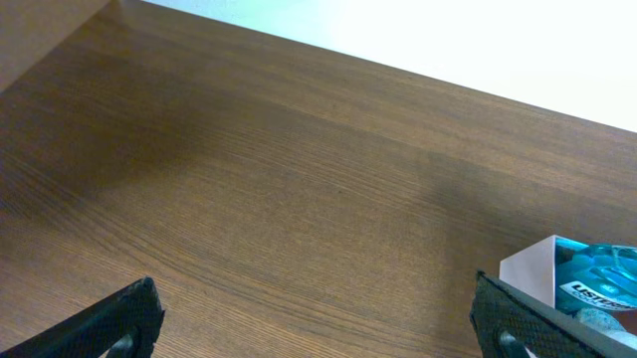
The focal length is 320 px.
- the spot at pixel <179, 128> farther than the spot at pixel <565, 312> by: 0.149 m
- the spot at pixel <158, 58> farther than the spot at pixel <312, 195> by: 0.117 m
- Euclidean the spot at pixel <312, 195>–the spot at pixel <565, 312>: 0.291 m
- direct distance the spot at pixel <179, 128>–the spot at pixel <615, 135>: 0.648 m
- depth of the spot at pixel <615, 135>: 0.484 m
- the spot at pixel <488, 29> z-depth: 0.439 m
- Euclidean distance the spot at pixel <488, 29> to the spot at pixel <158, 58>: 0.506 m
